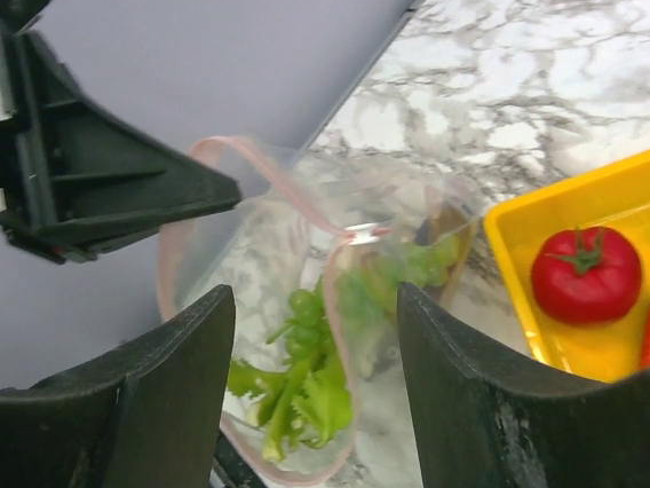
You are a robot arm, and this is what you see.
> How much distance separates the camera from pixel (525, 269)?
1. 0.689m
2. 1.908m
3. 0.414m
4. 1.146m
3.
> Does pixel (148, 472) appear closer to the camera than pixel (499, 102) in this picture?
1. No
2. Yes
2.
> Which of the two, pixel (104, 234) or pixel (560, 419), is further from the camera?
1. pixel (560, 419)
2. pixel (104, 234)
2.
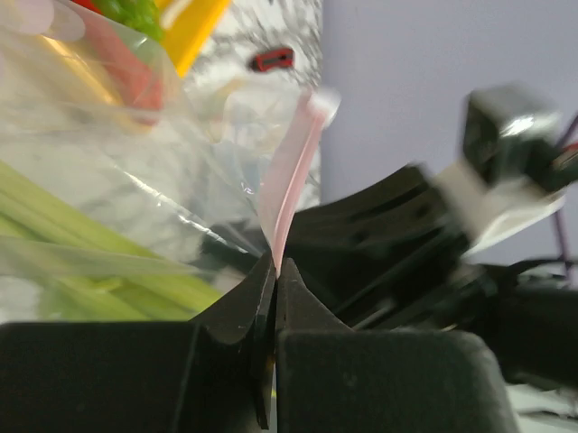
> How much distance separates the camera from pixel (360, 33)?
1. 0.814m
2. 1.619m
1.
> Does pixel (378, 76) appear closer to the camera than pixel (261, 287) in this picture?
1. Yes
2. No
2.
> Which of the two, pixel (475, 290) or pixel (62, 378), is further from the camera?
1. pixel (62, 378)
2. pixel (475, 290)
2.
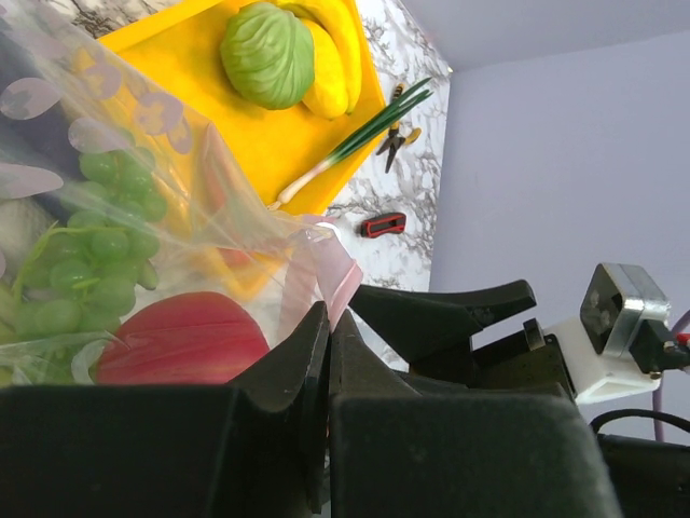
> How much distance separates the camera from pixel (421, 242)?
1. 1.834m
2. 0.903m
2.
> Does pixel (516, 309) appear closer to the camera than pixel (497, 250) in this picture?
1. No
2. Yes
2.
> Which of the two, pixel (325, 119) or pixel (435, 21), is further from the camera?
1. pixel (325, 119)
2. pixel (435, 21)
2.
